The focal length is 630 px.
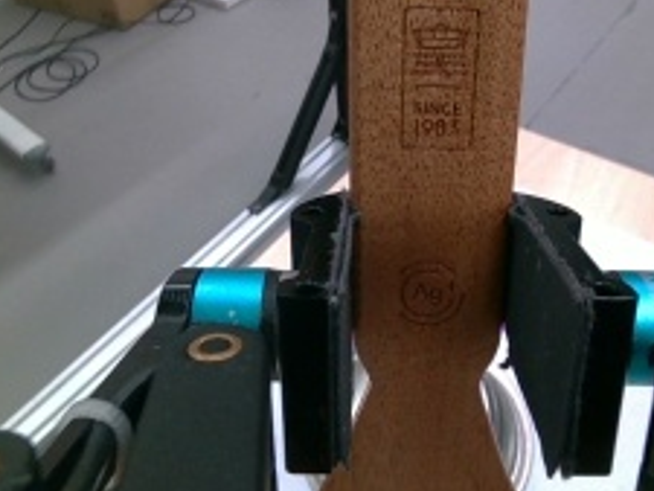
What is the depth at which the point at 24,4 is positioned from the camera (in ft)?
7.24

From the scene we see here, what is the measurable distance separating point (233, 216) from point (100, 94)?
67.2 centimetres

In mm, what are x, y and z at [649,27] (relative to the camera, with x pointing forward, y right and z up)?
(1862, 1002, 677)

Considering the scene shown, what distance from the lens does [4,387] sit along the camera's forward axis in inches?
47.56

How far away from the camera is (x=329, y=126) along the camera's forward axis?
1601 millimetres

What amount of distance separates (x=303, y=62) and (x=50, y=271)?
0.92 metres

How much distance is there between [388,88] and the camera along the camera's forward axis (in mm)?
86

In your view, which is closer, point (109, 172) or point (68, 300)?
point (68, 300)

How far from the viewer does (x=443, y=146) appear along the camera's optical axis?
8.7cm

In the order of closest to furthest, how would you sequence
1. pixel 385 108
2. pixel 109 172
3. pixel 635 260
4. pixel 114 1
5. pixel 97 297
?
1. pixel 385 108
2. pixel 635 260
3. pixel 97 297
4. pixel 109 172
5. pixel 114 1

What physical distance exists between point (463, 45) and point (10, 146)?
1707 millimetres

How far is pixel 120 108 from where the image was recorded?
1.76 meters

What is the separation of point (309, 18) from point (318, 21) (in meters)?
0.04

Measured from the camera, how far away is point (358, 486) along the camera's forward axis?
0.316 ft

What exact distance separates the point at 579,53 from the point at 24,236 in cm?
156.2

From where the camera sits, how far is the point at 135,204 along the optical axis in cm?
150.1

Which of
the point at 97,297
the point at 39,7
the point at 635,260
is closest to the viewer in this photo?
the point at 635,260

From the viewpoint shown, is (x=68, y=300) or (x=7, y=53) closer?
(x=68, y=300)

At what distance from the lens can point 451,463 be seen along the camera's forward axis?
0.10m

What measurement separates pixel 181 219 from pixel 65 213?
0.28 m

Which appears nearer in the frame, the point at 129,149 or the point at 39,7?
the point at 129,149

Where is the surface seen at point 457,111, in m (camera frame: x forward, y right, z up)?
(0.087, 0.018, 0.019)

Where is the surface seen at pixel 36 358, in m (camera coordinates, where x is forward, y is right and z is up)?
(1.242, -0.549, -0.213)
